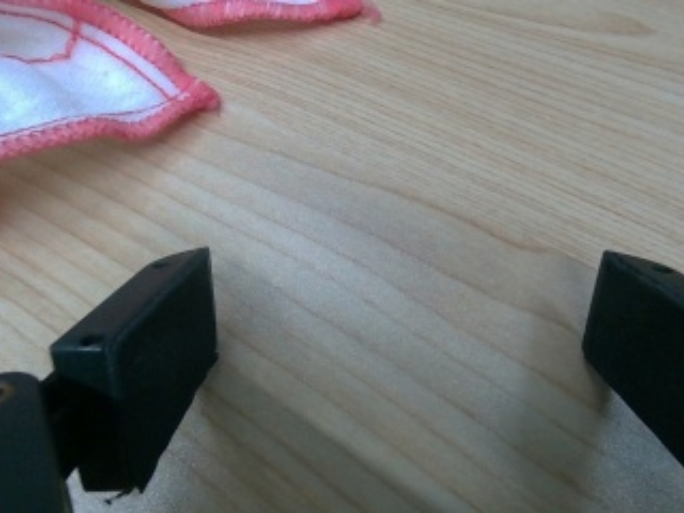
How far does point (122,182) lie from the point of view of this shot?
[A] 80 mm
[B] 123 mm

B

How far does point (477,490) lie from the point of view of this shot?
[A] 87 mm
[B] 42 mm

A

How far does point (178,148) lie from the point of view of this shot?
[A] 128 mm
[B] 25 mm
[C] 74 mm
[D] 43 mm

A

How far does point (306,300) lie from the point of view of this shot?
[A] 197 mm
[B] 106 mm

B

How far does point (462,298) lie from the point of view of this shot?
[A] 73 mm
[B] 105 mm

B

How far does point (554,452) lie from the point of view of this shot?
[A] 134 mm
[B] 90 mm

B

